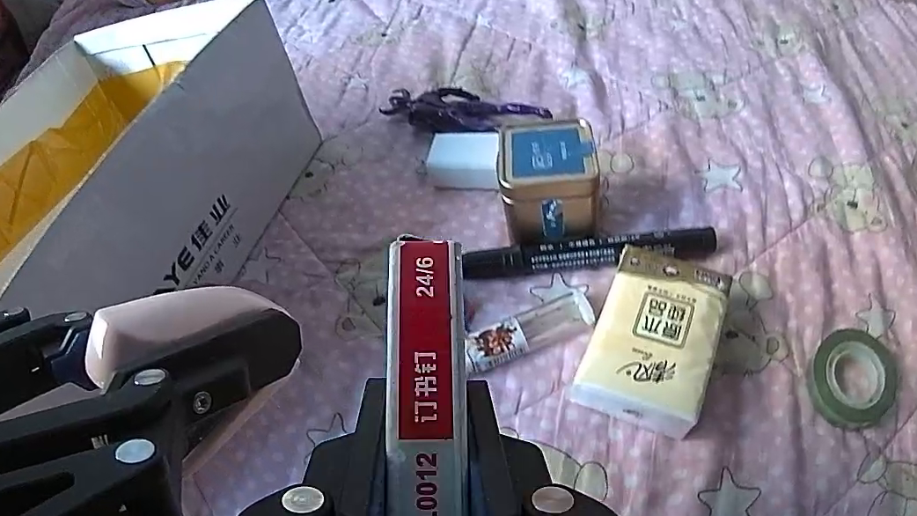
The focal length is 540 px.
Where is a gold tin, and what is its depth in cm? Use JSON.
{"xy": [548, 179], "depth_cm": 24.5}
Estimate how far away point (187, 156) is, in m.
0.267
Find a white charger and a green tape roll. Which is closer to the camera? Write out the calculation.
White charger: at (465, 161), depth ≈ 30.9 cm
Green tape roll: at (858, 368), depth ≈ 19.1 cm
Comparison: 19.1 < 30.9
Answer: green tape roll
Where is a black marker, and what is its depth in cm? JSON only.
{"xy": [588, 251], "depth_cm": 25.9}
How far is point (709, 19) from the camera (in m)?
0.388
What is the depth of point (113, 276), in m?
0.228
